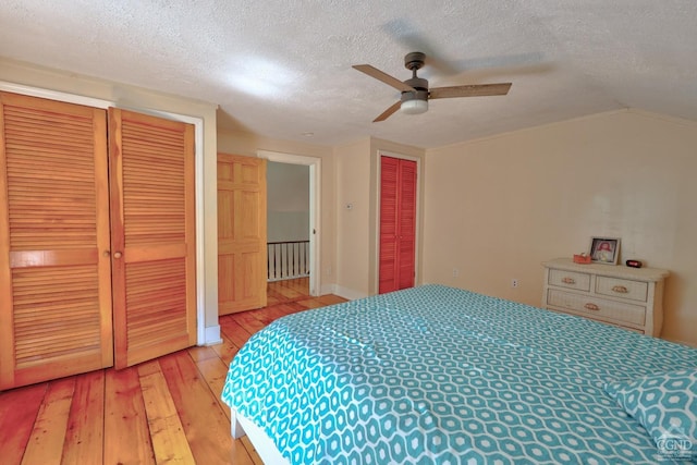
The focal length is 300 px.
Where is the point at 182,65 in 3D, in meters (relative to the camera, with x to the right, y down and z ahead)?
(-1.12, -1.12, 2.00)

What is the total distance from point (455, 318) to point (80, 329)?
2.64 metres

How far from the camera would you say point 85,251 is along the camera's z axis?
219cm

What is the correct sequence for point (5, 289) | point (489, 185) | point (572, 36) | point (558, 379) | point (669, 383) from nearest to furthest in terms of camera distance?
point (669, 383) → point (558, 379) → point (572, 36) → point (5, 289) → point (489, 185)

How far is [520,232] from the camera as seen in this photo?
3607 mm

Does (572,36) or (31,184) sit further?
(31,184)

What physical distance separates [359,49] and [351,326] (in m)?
1.60

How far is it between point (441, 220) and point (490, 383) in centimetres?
364

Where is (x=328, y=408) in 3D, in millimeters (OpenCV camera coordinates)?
(-70, 614, 1037)

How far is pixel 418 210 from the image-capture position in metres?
4.63

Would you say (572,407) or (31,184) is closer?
(572,407)

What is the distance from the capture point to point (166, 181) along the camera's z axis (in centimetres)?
247

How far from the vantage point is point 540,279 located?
3.41 metres

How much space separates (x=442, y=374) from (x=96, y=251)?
253cm

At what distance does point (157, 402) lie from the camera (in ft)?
6.36

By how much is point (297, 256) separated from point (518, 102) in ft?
14.3

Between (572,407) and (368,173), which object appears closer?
(572,407)

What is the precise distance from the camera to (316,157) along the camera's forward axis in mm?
4383

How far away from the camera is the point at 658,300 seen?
2.41 m

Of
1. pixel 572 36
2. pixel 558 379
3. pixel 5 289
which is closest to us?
pixel 558 379

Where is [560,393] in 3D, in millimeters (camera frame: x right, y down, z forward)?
(687, 523, 966)

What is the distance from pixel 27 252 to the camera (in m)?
2.02

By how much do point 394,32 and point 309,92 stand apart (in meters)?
1.01
